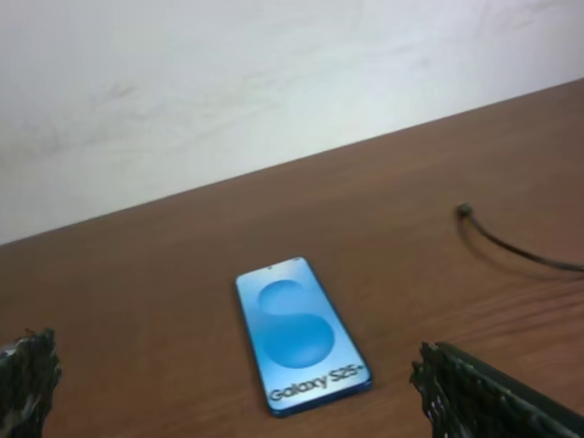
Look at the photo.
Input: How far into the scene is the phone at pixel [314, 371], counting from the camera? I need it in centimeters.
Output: It's about 28.4 centimeters away.
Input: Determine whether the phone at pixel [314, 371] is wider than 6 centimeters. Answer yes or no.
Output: Yes.
